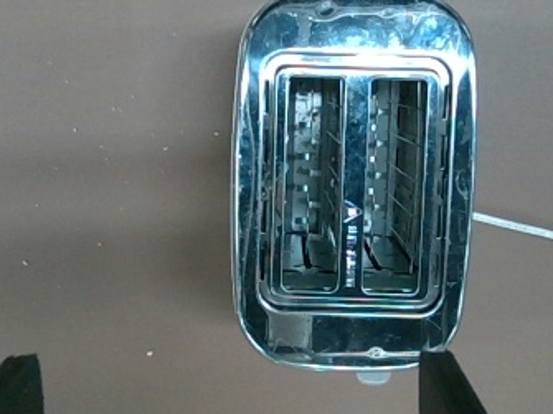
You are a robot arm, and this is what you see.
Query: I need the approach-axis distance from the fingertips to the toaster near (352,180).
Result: 24.3 cm
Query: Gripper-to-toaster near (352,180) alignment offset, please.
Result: right by 6.3 cm and up by 0.0 cm
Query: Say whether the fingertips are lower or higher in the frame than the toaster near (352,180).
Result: lower
